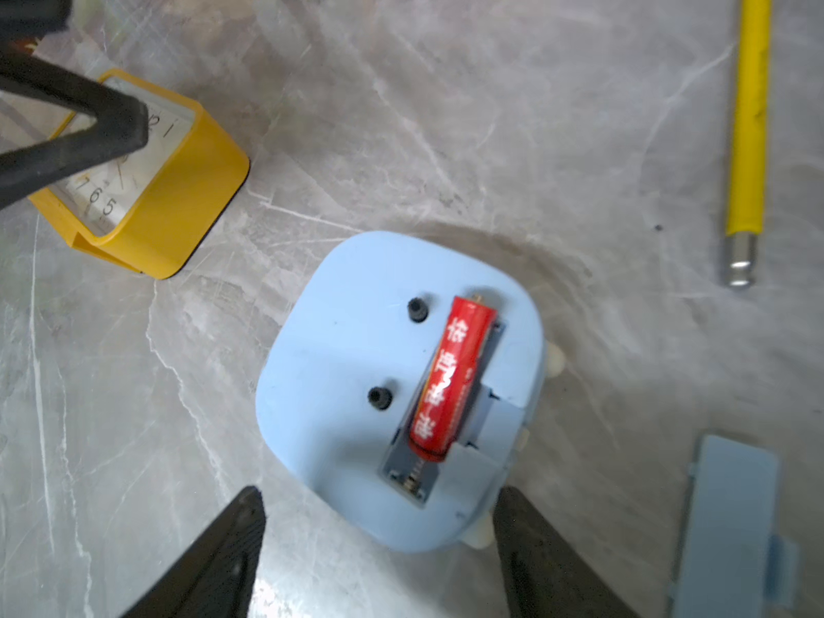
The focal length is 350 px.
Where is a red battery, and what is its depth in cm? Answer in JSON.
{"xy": [450, 380], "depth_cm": 10.2}
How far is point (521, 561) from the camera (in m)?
0.08
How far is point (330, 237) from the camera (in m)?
0.19
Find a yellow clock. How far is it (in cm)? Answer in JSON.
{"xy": [163, 214], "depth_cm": 20.0}
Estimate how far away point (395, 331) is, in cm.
11.9
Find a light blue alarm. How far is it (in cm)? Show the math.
Pixel: (355, 375)
Endpoints: (277, 337), (518, 440)
Apparent size = √((518 - 277)² + (440 - 337)²) = 262 px
Real size ≈ 8.9 cm
Depth = focal length × real size / apparent size = 350 × 8.9 / 262 = 11.9 cm
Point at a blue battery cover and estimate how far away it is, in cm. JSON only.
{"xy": [728, 529], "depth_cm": 10.4}
